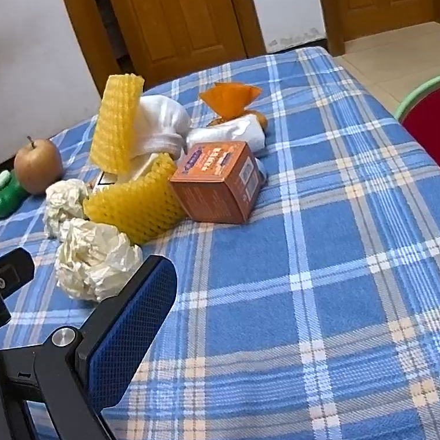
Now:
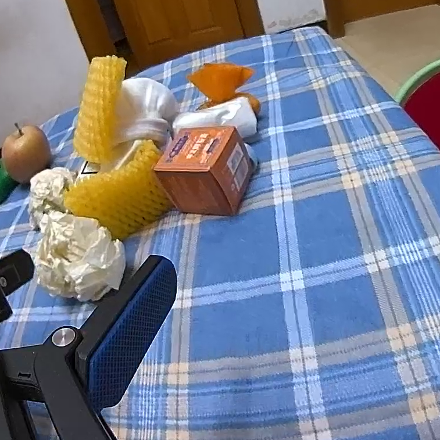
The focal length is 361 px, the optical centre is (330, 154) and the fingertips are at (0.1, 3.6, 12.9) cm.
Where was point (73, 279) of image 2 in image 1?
[93, 282]
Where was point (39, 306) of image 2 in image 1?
[55, 309]
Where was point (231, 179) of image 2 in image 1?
[243, 190]
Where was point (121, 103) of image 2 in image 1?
[138, 118]
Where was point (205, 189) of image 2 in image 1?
[219, 199]
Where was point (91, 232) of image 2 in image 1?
[112, 237]
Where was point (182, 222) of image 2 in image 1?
[196, 230]
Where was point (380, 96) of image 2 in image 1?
[380, 113]
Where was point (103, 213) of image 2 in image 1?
[120, 221]
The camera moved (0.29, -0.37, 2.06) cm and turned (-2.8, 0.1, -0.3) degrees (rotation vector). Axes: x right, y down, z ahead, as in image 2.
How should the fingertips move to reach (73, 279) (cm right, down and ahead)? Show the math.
Match in image 1: (93, 282)
Lens distortion: too large to triangulate
Depth ~ 16.7 cm
Right of the camera ~ -15.5 cm
Down from the camera ~ 7.6 cm
Offset = (right, down, depth) - fingertips = (-15.5, 7.6, 16.7) - (0.1, 3.6, 12.9) = (-15.6, 4.0, 3.8) cm
Between the fingers? no
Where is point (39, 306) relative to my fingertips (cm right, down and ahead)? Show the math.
Match in image 1: (55, 309)
Lens distortion: too large to triangulate
Depth ~ 18.3 cm
Right of the camera ~ -21.6 cm
Down from the camera ~ 11.2 cm
Offset = (right, down, depth) - fingertips = (-21.6, 11.2, 18.3) - (0.1, 3.6, 12.9) = (-21.7, 7.6, 5.4) cm
Between the fingers? no
